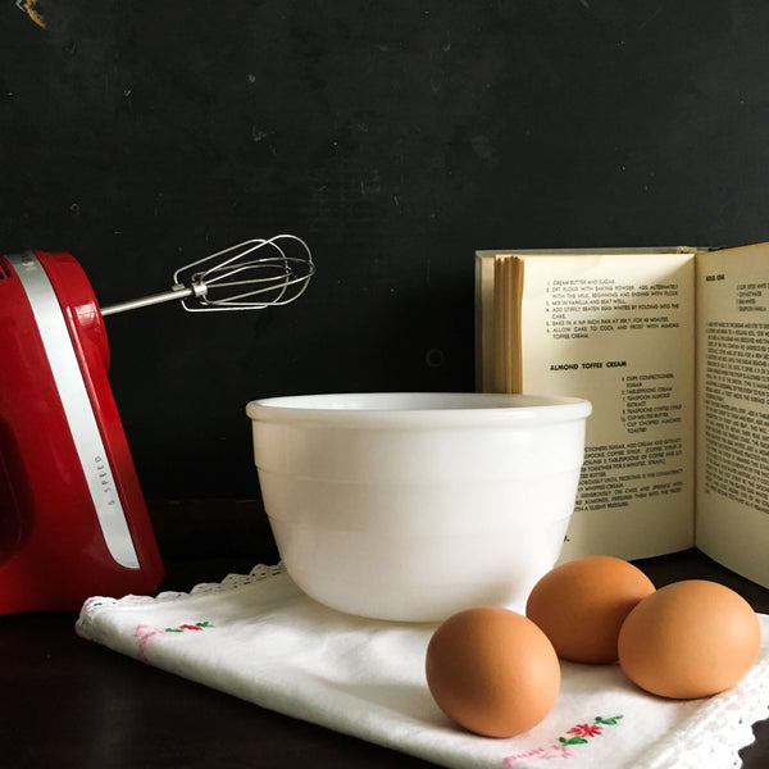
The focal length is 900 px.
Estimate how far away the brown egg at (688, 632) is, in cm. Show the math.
Opposite edges: (618, 640), (761, 640)
Real span: about 8.0 cm
Span in pixels = 761 - 618 = 143 px
Depth = focal length * real span / span in pixels = 900 * 8.0 / 143 = 50.3 cm
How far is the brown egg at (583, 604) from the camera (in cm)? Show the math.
Opposite edges: (531, 591), (655, 591)
Real span: about 7.7 cm
Span in pixels = 655 - 531 = 124 px
Depth = focal length * real span / span in pixels = 900 * 7.7 / 124 = 55.9 cm
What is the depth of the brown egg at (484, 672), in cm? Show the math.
Opposite edges: (425, 672), (560, 672)
Real span: about 6.9 cm
Span in pixels = 560 - 425 = 135 px
Depth = focal length * real span / span in pixels = 900 * 6.9 / 135 = 46.0 cm
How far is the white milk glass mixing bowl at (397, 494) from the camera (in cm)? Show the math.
Opposite edges: (256, 472), (581, 472)
Real span: about 21.8 cm
Span in pixels = 581 - 256 = 325 px
Depth = focal length * real span / span in pixels = 900 * 21.8 / 325 = 60.4 cm
